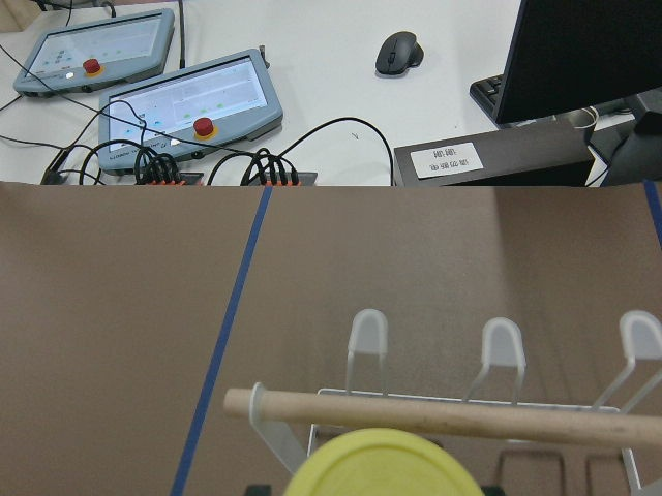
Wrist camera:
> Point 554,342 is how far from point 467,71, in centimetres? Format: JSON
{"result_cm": 55.8}
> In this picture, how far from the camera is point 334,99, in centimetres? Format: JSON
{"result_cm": 80.7}
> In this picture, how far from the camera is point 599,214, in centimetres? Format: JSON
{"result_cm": 47.1}
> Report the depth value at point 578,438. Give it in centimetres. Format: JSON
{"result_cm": 19.9}
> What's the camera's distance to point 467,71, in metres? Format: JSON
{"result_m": 0.809}
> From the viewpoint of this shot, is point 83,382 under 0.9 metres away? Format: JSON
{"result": true}
